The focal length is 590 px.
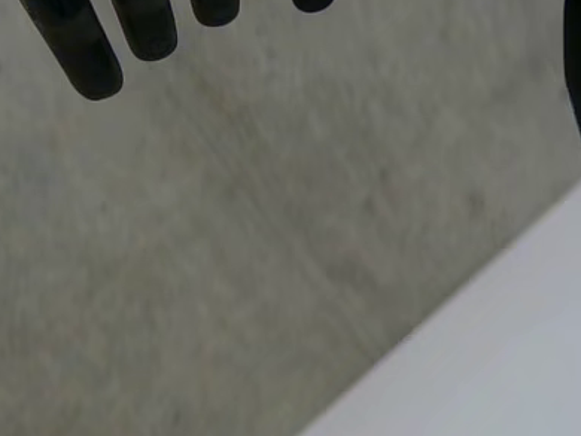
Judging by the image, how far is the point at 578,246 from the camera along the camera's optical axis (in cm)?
56.8

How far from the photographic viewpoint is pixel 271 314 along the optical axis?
2.090 ft

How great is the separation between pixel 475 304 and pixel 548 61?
353mm

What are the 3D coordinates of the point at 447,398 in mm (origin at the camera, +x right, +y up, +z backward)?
(132, -151, -479)

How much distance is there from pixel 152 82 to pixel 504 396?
0.46m

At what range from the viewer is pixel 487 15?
729mm

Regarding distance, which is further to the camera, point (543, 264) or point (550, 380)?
point (543, 264)

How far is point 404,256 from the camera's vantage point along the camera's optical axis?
678 millimetres

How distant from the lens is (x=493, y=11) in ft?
2.40

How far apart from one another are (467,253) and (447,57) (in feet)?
0.80

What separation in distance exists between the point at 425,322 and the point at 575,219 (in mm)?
207

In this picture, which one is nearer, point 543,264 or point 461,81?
point 543,264

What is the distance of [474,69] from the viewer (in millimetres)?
719

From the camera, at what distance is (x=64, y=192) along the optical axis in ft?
1.97

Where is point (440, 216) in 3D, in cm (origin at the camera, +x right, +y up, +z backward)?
(18.0, 0.2, -69.2)

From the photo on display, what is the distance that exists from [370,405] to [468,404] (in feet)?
0.47

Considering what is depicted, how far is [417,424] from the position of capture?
1.558 ft

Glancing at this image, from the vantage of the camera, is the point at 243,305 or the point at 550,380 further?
the point at 243,305

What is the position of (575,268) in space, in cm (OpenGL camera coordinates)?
(26.7, -4.8, -52.9)

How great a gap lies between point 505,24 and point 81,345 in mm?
628

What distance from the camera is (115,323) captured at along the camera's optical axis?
1.970 ft

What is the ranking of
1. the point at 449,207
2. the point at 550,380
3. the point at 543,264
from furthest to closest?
the point at 449,207
the point at 543,264
the point at 550,380

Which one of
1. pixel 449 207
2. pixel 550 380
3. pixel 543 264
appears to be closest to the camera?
pixel 550 380
